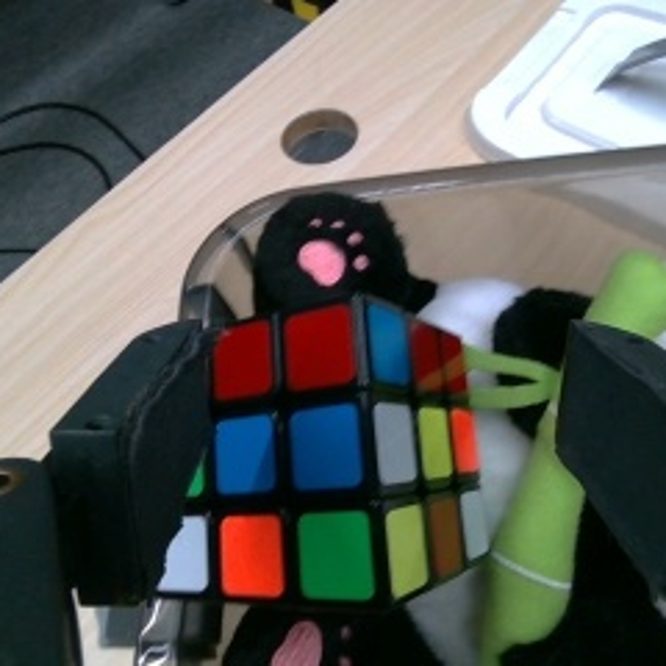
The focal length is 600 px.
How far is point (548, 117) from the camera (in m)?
0.357
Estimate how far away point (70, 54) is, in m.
1.587
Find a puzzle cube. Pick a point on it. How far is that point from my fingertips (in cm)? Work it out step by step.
Where the fingertips would meet: pixel (387, 373), depth ≈ 11.4 cm
Puzzle cube: pixel (331, 450), depth ≈ 11.2 cm
Ahead = object depth − fingertip depth = 11.2 − 11.4 = -0.2 cm
Right of the fingertips ≈ -1.0 cm
Down from the fingertips ≈ 1.4 cm
Distance = √(ahead² + right² + down²) = √((-0.2)² + (-1.0)² + 1.4²) = 1.7 cm
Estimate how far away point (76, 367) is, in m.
0.324
